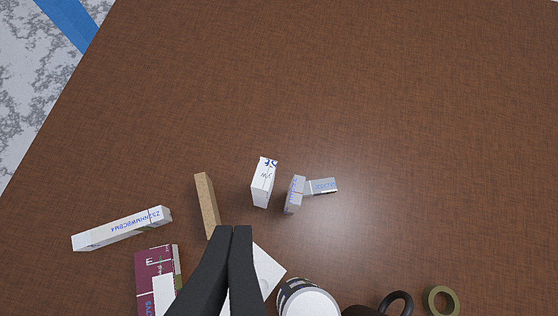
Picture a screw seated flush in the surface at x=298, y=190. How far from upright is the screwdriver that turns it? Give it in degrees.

about 0°

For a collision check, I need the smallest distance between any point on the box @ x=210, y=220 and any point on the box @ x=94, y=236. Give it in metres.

about 0.06 m

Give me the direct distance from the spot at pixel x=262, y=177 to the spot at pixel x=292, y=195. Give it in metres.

about 0.06 m

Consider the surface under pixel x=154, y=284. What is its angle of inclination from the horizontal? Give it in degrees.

about 0°

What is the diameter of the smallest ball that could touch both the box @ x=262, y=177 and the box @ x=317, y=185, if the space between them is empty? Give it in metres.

about 0.04 m

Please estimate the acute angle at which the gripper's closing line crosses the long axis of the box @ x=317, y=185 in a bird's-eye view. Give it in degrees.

about 9°

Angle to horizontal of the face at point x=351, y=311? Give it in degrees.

about 88°

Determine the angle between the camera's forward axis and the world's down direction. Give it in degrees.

about 19°

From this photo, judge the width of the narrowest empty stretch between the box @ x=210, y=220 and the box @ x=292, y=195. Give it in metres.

about 0.10 m

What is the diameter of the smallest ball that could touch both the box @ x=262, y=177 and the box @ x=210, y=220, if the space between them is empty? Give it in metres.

about 0.06 m

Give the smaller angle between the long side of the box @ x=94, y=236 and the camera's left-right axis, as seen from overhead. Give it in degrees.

about 21°

